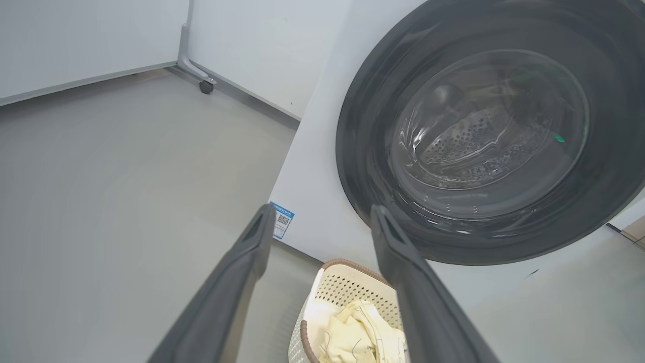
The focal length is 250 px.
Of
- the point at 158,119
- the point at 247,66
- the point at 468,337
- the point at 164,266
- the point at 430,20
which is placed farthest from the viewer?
the point at 247,66

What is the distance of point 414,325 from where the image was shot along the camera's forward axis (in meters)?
0.063

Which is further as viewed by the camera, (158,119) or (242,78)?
(242,78)

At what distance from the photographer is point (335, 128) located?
438 mm

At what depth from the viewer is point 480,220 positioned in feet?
1.549

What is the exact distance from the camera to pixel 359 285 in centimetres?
54.9

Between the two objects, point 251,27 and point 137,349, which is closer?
point 137,349

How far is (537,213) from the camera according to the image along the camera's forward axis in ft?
1.404

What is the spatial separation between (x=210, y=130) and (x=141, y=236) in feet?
1.657

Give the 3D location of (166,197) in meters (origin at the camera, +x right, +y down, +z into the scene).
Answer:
(-0.401, 0.059, 0.641)

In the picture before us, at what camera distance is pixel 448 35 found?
0.342 metres

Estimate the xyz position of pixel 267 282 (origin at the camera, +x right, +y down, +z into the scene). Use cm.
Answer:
(-12.4, 24.9, 57.7)

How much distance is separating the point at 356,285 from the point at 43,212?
2.201 ft

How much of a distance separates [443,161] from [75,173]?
0.839 metres

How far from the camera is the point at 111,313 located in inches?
16.39

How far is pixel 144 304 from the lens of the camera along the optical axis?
1.471 ft

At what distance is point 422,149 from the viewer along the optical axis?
48.7cm

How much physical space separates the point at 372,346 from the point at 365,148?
370 mm

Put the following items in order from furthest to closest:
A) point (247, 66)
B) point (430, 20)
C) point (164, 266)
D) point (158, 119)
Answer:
1. point (247, 66)
2. point (158, 119)
3. point (164, 266)
4. point (430, 20)

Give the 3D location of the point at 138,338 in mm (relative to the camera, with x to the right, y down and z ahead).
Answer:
(-310, 277, 408)

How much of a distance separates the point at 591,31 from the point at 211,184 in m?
0.830

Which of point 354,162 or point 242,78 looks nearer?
point 354,162

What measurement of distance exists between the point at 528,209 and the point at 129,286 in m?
0.750
